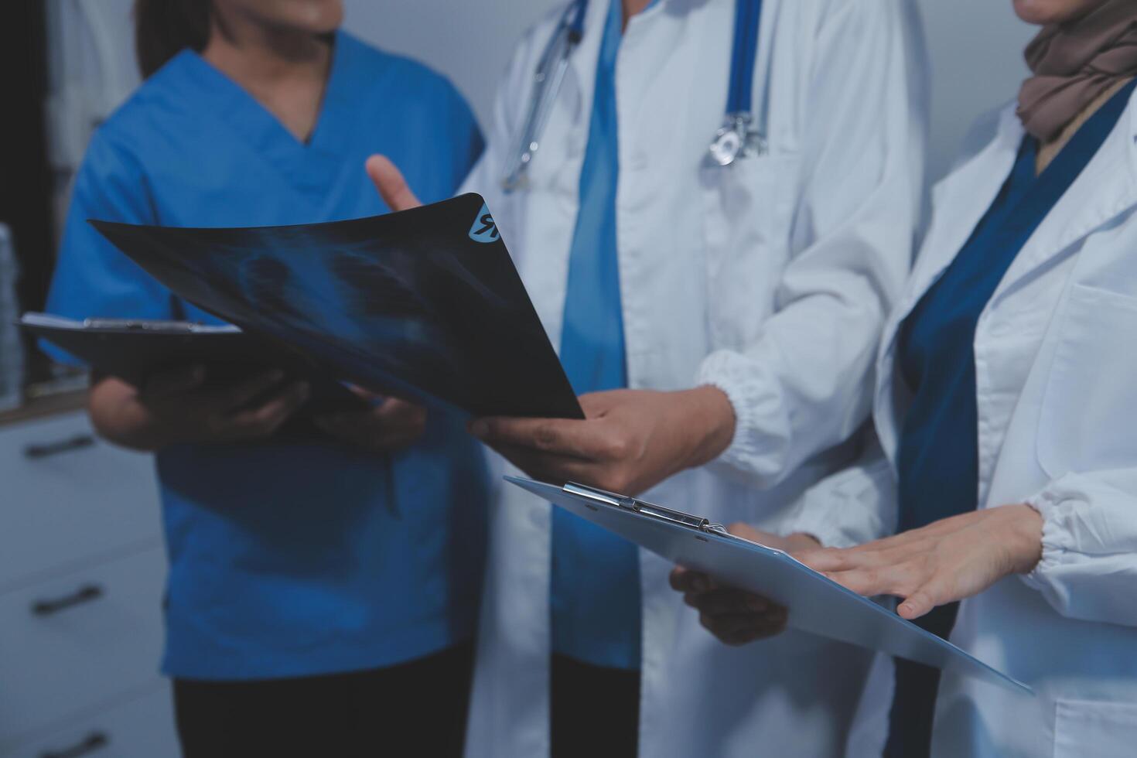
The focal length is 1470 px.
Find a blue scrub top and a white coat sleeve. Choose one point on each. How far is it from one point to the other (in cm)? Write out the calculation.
Blue scrub top: at (289, 496), depth ≈ 134.3 cm
White coat sleeve: at (849, 503), depth ≈ 116.9 cm
Difference across the image ≈ 47.9 cm
Depth difference = 134.3 − 116.9 = 17.4 cm
Straight-line distance = √(difference across the image² + depth difference²) = √(47.9² + 17.4²) = 51.0 cm
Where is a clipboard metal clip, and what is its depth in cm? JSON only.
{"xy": [643, 508], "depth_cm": 88.5}
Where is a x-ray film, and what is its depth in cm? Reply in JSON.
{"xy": [377, 300], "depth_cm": 93.2}
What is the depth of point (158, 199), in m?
1.305
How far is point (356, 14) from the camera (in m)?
1.839
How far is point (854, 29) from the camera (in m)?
1.161
